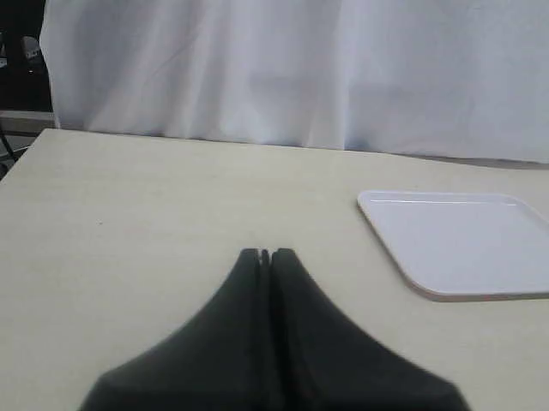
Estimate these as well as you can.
Of the tray near [464, 245] and the surface at [290, 77], which lies nearer to the camera?
[1] the tray near [464, 245]
[2] the surface at [290, 77]
Answer:
[1] the tray near [464, 245]
Determine whether the surface at [257, 243] or the surface at [34, 362] is closer to the camera.
[1] the surface at [34, 362]
[2] the surface at [257, 243]
Answer:
[1] the surface at [34, 362]
How far is the surface at [290, 77] away from the tray near [464, 245]?
[1] 354 millimetres
[2] 170 millimetres
[3] 81 millimetres
Answer:
[1] 354 millimetres
i need the depth for the surface at [246, 183]
[1] 583 millimetres
[2] 357 millimetres
Answer:
[1] 583 millimetres
